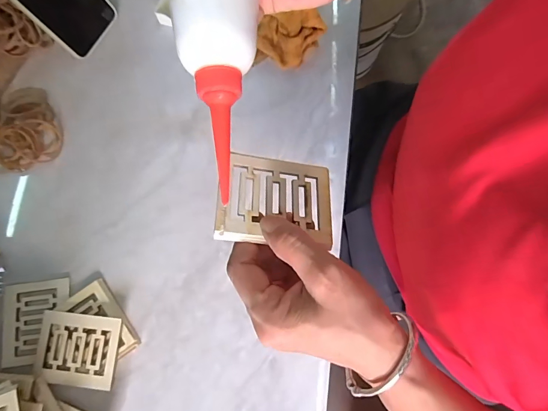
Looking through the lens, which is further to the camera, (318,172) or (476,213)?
(318,172)

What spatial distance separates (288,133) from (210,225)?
0.139 metres

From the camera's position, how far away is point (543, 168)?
19.0 cm

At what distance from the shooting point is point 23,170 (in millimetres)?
412

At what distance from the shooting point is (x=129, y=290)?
37.9 cm

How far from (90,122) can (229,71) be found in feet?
0.926

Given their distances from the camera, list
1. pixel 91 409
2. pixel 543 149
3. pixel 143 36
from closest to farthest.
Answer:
pixel 543 149 < pixel 91 409 < pixel 143 36

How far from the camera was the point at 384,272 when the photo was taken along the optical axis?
15.23 inches

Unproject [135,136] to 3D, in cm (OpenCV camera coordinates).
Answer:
(-16.1, -8.1, 42.0)

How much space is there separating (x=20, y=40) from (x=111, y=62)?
0.362 ft

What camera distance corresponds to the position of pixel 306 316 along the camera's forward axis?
0.203 metres

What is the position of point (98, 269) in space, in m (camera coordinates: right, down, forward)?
(-0.188, 0.068, 0.385)

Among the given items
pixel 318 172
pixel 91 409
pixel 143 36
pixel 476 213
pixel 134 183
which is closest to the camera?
pixel 476 213

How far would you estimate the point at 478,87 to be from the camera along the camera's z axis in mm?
220

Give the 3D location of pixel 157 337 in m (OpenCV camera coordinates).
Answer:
(-0.119, 0.135, 0.368)

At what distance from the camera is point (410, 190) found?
283 millimetres

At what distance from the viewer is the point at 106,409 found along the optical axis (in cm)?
34.6

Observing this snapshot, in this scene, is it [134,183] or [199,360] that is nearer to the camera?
[199,360]

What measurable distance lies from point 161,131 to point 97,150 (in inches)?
3.07

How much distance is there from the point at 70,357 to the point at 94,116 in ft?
0.874

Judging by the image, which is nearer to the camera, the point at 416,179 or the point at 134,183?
the point at 416,179

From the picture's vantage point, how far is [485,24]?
22.8cm

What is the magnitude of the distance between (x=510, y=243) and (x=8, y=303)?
45.0cm
